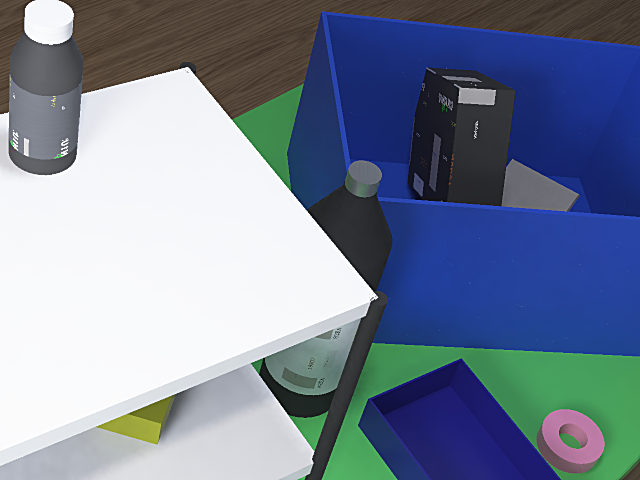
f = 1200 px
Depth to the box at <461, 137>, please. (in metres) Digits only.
1.28

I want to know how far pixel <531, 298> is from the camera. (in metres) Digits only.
1.30

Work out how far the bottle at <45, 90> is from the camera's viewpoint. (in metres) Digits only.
0.77

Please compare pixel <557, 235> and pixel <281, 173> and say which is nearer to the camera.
pixel <557, 235>

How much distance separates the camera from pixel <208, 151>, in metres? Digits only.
0.88

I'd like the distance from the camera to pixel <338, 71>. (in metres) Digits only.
1.42

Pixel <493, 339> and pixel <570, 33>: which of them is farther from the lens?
pixel <570, 33>

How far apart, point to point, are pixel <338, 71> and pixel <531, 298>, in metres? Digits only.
0.36

